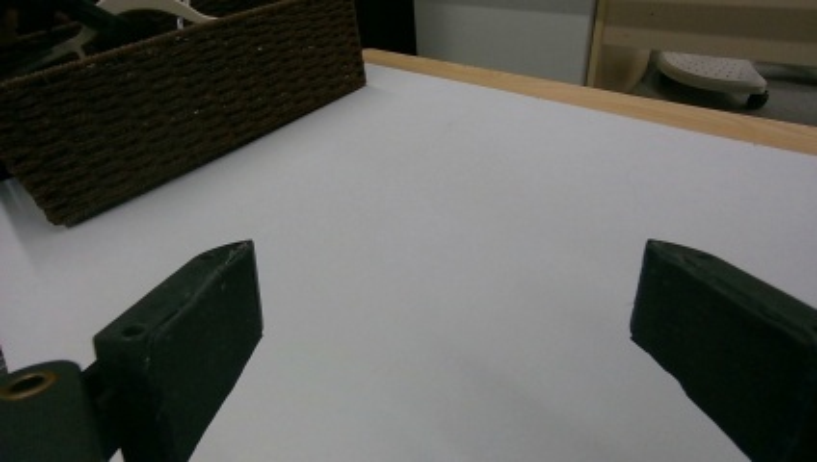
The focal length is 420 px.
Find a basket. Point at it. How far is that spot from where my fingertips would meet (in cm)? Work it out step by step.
Where the fingertips would meet: pixel (440, 255), depth ~ 11.2 cm
Basket: pixel (126, 116), depth ~ 37.1 cm
Forward = object depth - fingertip depth = 37.1 - 11.2 = 25.9 cm
Right of the fingertips ~ -26.0 cm
Down from the fingertips ~ -10.9 cm
Straight-line distance = sqrt(forward**2 + right**2 + down**2) = sqrt(25.9**2 + (-26.0)**2 + (-10.9)**2) = 38.3 cm
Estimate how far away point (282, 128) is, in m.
0.484
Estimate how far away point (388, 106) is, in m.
0.491
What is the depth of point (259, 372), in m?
0.236
